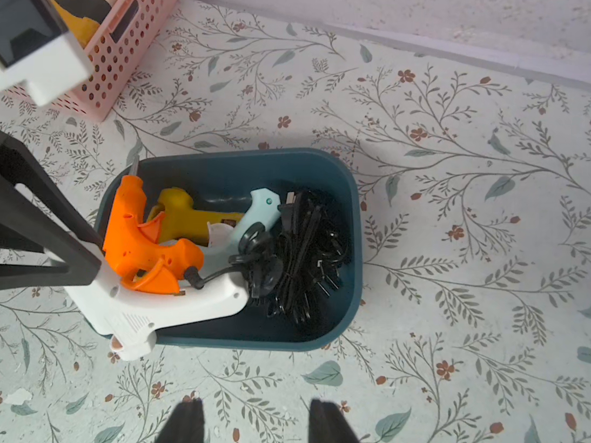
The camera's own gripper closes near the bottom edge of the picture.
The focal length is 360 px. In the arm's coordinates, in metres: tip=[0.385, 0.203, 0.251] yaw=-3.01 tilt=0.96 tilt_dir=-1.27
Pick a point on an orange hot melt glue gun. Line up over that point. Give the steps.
Orange hot melt glue gun: pixel (134, 253)
Spot straight below the gripper: (320, 421)
Error right in the picture ≈ -0.123 m
Error up in the picture ≈ 0.104 m
Picture right, in the arm's axes = (cos(yaw), sin(yaw)) = (cos(-3.01), sin(-3.01)) = (-0.991, -0.131)
Picture up, in the arm's axes = (-sin(yaw), cos(yaw)) = (0.131, -0.991)
Move = error right · picture right + error up · picture up = -0.123 · (-0.991, -0.131) + 0.104 · (0.131, -0.991) = (0.136, -0.087) m
New position = tip + move = (0.385, 0.203) + (0.136, -0.087) = (0.521, 0.116) m
Length of the move = √(0.136² + (-0.087)²) = 0.161 m
Lined up before the move (within 0.02 m)? 0.161 ≥ 0.02, so no
